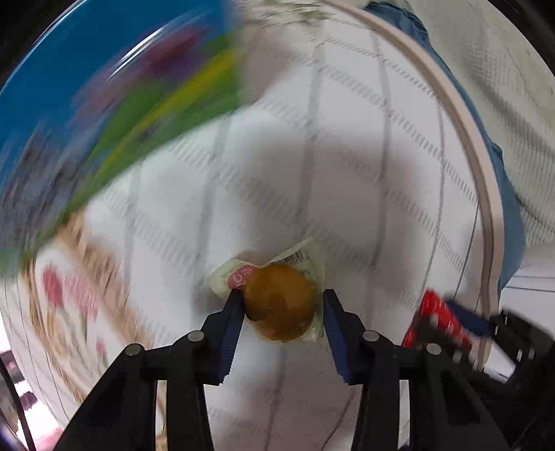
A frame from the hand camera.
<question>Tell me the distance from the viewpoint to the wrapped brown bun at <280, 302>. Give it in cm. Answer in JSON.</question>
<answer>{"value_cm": 9.7}</answer>
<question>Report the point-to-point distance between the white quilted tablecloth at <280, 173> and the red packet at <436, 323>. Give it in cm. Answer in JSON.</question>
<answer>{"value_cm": 14.6}</answer>
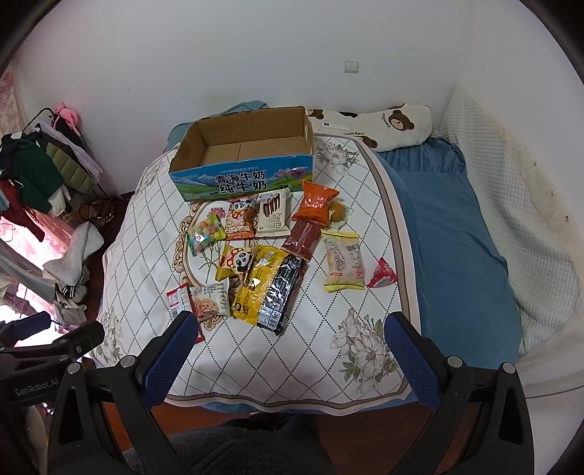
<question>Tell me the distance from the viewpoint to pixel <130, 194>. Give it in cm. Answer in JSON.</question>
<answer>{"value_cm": 172.9}</answer>
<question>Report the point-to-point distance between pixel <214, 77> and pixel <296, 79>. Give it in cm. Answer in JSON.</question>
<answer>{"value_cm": 49.1}</answer>
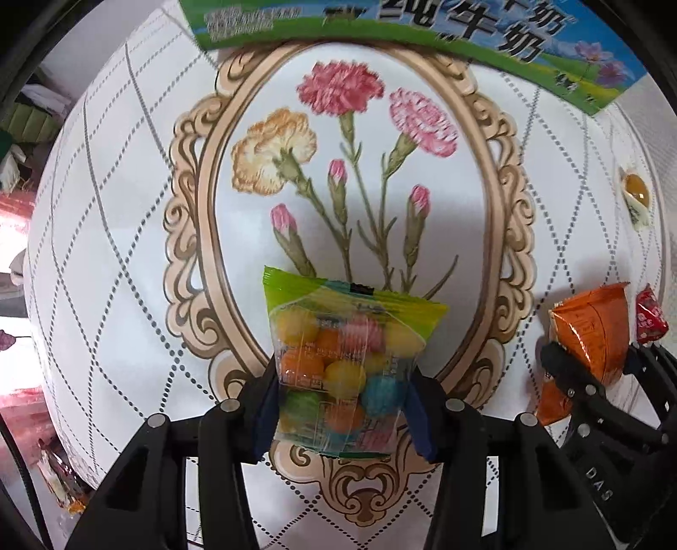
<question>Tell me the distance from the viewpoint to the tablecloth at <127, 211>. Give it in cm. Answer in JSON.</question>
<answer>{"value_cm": 9.2}</answer>
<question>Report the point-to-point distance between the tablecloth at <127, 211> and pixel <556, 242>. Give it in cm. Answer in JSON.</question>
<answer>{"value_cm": 21.3}</answer>
